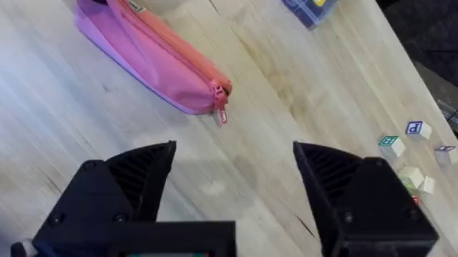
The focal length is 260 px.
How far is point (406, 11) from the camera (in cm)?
201.1
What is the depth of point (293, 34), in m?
0.470
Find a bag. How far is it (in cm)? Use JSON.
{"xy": [131, 34], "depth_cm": 29.4}
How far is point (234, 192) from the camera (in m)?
0.415
